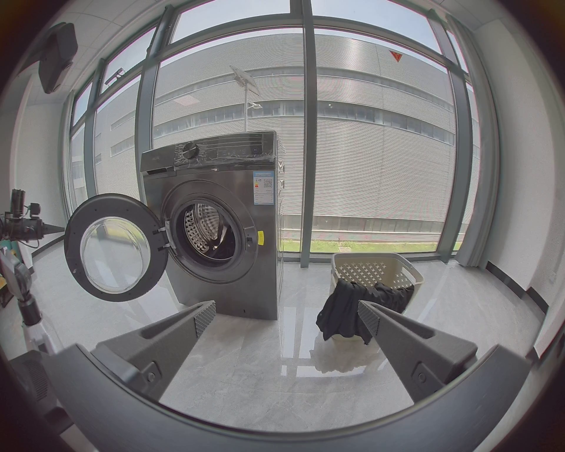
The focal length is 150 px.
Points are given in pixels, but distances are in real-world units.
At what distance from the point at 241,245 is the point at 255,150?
342 mm

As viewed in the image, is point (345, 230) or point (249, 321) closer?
point (249, 321)

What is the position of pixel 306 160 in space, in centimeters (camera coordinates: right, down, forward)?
(14.3, -40.5, 90.2)

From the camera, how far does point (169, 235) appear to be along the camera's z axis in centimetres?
57.8

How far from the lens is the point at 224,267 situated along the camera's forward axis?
1.978ft

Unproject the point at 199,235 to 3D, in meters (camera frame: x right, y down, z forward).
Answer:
(-0.423, 0.050, 0.710)

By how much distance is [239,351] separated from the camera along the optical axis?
1.757 ft

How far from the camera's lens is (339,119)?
885mm

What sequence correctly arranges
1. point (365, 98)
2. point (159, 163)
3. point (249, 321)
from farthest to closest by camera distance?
point (365, 98) → point (249, 321) → point (159, 163)

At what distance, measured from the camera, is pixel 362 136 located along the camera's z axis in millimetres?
915

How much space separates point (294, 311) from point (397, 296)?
20.56 inches

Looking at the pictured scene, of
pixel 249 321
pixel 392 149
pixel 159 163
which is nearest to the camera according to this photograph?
pixel 159 163

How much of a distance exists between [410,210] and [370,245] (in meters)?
0.480

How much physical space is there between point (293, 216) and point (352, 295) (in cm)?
78.9

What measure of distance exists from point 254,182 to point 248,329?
0.671 metres

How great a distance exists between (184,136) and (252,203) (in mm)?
1131

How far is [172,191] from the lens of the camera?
1.661ft

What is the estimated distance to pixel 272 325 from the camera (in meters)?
0.681

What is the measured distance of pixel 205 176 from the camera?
47.5cm

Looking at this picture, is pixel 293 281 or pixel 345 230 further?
pixel 345 230

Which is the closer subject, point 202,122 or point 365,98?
point 365,98

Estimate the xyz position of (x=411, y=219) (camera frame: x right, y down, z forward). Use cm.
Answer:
(114.2, -5.1, 112.0)

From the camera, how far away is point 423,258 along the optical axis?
115.4 centimetres
